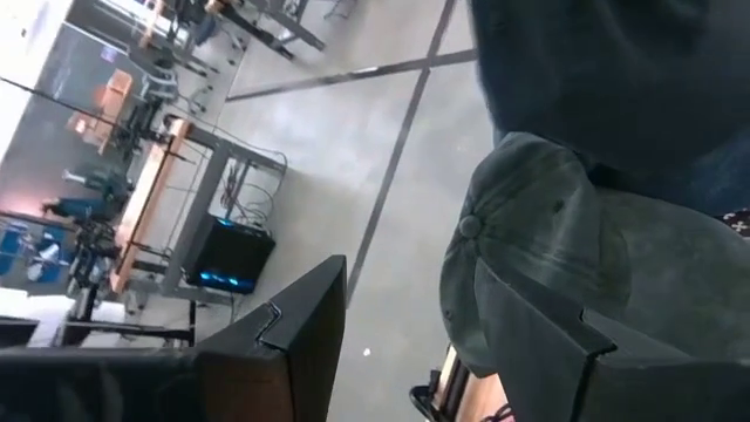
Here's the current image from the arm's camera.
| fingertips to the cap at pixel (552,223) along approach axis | 0.145m |
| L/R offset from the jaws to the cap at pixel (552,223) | 0.109m to the right |
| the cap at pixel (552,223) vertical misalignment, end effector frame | 0.039m down |
